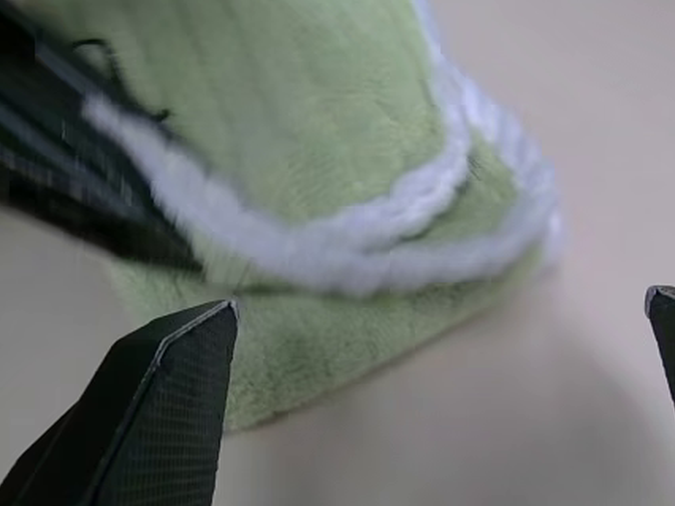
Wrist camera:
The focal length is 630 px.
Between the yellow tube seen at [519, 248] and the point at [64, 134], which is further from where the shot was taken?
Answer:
The camera can't see the yellow tube from here.
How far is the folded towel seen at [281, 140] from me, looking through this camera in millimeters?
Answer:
165 millimetres.
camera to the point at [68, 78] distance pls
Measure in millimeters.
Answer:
126 millimetres.
